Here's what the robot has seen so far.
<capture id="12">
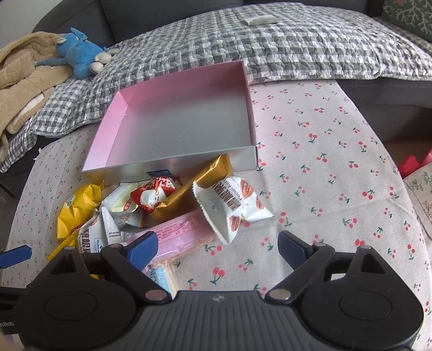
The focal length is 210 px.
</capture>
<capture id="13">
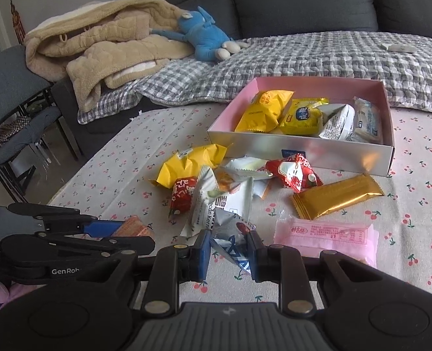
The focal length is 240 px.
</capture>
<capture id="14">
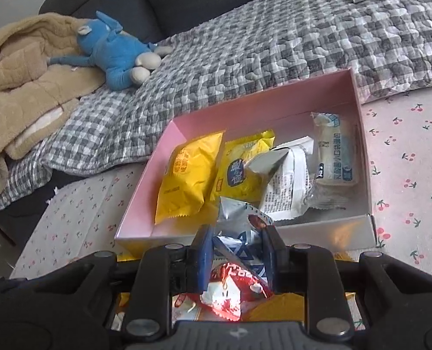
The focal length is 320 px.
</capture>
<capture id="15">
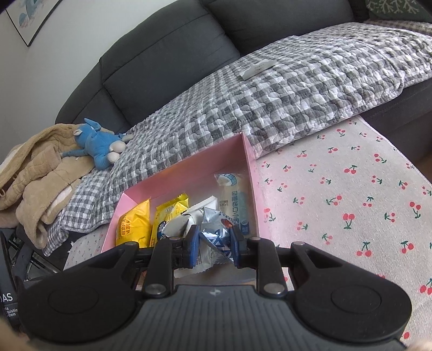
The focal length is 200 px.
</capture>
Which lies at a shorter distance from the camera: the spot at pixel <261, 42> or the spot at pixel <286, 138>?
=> The spot at pixel <286, 138>, it seems.
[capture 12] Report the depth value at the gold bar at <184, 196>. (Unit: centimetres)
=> 21.8 cm from the camera.
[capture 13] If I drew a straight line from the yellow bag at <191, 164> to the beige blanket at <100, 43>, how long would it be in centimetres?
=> ~83.6 cm
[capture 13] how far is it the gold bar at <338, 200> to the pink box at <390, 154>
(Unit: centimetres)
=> It's about 8.5 cm.
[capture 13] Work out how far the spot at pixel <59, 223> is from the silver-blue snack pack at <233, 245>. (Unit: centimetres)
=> I'd say 17.4 cm.
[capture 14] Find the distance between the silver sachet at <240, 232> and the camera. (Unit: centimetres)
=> Somewhere near 13.7 cm.
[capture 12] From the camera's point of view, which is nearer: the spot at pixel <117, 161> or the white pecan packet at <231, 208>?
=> I'd say the white pecan packet at <231, 208>.
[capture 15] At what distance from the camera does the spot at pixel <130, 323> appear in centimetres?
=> It's roughly 3.9 cm from the lens.
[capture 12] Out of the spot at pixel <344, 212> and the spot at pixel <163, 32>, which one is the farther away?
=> I think the spot at pixel <163, 32>.
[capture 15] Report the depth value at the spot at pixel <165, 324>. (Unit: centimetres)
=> Depth: 4.1 cm.
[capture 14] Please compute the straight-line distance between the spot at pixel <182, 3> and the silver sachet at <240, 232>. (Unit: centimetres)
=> My estimate is 85.3 cm.
